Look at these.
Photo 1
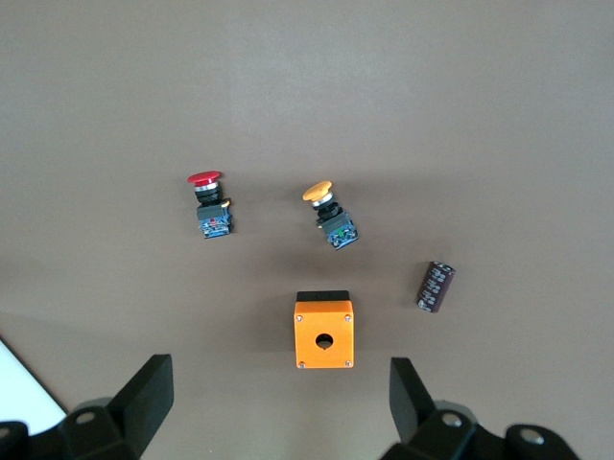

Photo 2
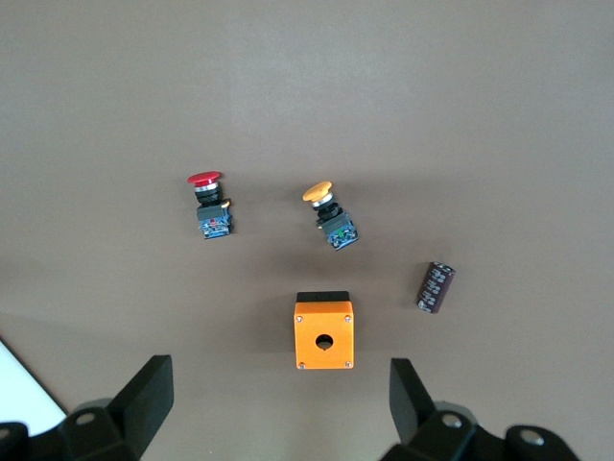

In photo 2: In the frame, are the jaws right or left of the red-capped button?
right
